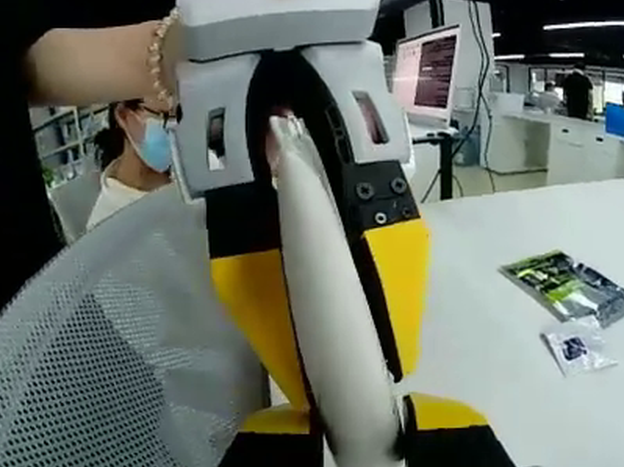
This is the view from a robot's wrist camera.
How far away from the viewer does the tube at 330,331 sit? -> It's roughly 8.1 cm from the lens.
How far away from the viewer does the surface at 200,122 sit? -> It's roughly 10.6 cm from the lens.
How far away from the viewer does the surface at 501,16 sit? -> It's roughly 394.0 cm from the lens.
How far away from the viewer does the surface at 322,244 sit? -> It's roughly 8.3 cm from the lens.
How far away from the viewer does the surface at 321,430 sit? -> It's roughly 8.3 cm from the lens.
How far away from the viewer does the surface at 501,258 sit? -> It's roughly 38.5 cm from the lens.
